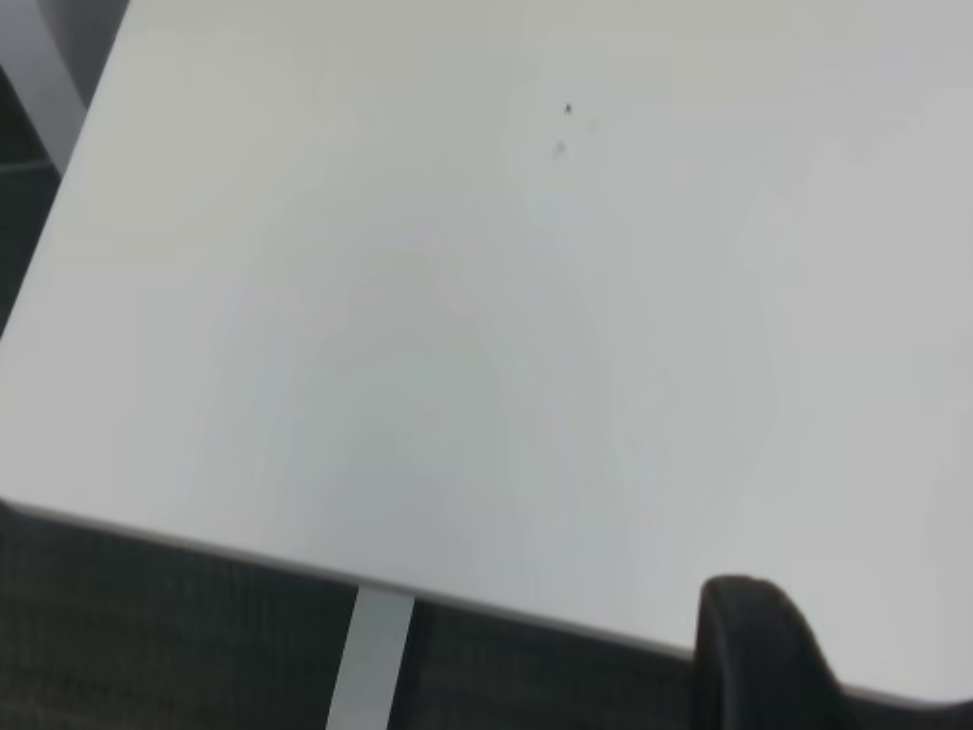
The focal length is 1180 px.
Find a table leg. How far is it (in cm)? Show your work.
Pixel: (357, 725)
Edge pixels: (341, 664), (398, 676)
Apparent size = √((398 - 341)² + (676 - 664)²) = 58 px
True size ≈ 6.7 cm
Distance from the camera = focal length × true size / apparent size = 1180 × 6.7 / 58 = 136.3 cm
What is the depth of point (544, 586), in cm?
47.3
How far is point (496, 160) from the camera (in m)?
0.546
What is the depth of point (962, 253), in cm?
52.5
